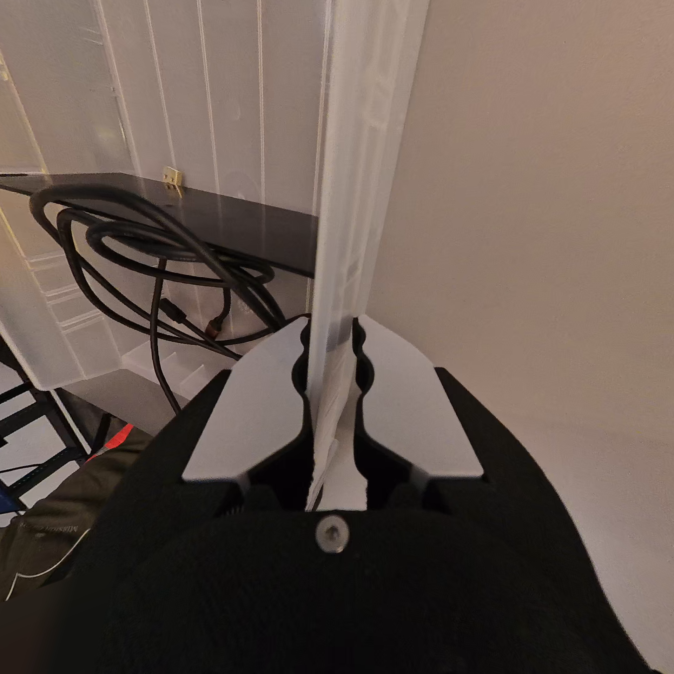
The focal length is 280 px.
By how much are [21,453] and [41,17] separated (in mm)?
2714

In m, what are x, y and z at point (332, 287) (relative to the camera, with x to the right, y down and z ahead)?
(-0.001, -0.017, 0.096)

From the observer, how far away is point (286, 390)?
0.285ft

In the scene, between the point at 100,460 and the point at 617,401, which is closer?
the point at 617,401

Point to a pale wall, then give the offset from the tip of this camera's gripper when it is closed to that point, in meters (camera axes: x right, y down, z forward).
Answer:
[547, 218], offset (0.093, -0.045, -0.021)

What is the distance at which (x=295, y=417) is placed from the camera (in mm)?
78

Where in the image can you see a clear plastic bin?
(343, 182)

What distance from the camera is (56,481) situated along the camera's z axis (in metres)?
2.124

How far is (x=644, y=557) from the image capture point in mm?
186

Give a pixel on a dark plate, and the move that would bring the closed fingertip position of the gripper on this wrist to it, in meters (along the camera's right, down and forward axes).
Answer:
(218,218), offset (-0.057, -0.052, -0.005)

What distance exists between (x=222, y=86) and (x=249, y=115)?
0.019m

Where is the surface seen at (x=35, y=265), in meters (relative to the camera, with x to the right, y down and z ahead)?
(-0.195, -0.046, 0.183)

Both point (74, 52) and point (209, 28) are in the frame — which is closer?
point (209, 28)

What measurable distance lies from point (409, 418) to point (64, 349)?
0.263 m

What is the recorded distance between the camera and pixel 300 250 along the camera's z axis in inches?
4.65

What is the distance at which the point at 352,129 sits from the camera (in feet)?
0.252

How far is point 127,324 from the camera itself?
209mm

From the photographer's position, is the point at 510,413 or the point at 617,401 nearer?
the point at 617,401

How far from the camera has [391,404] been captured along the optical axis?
8.2 cm

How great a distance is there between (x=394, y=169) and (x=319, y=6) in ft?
0.231
